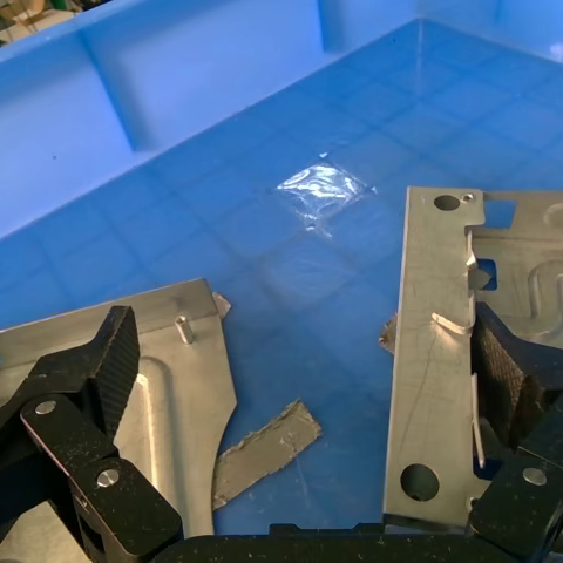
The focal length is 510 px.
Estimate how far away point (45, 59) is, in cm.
21.0
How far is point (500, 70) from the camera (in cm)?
24.8
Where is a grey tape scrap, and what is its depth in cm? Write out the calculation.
Pixel: (265, 440)
Edge pixels: (212, 489), (312, 417)
Apparent span = √((312 − 212)² + (489 − 417)²) = 123 px
True span ≈ 3.5 cm
Depth = focal length × true span / apparent span = 510 × 3.5 / 123 = 14.5 cm
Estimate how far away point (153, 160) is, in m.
0.26
